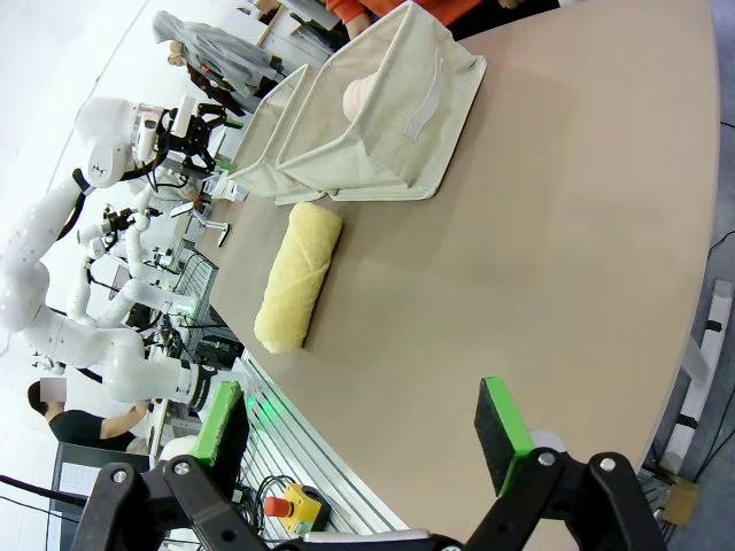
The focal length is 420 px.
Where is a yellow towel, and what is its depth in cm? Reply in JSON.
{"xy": [304, 255], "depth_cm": 59.0}
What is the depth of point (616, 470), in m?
0.09
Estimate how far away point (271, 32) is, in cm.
323.3
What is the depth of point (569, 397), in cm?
27.2
